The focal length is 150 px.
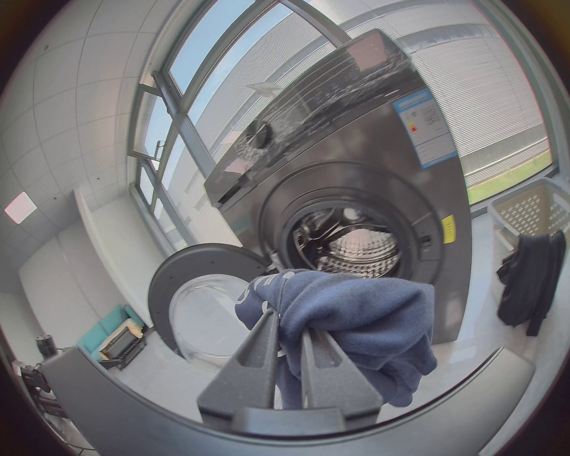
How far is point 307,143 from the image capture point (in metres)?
0.250

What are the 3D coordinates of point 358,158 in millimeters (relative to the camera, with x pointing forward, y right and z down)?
(228, 121, -114)

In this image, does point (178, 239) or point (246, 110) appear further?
point (178, 239)

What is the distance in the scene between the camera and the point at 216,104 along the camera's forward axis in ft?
3.691

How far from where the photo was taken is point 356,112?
19.0 centimetres

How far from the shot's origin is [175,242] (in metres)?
3.020

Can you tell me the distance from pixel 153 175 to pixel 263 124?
3.107 metres

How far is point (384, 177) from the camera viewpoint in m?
0.224

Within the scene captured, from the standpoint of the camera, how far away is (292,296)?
0.080 meters

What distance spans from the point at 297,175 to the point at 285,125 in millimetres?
97

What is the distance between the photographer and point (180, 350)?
1.140ft

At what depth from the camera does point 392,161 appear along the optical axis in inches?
7.99

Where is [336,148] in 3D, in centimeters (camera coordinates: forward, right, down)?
(23.5, 8.5, -13.4)

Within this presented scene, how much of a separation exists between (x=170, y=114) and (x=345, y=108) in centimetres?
199.6

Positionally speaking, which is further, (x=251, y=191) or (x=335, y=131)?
(x=251, y=191)

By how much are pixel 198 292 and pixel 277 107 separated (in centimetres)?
48.7

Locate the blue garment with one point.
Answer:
[356,321]

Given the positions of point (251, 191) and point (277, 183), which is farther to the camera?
point (251, 191)
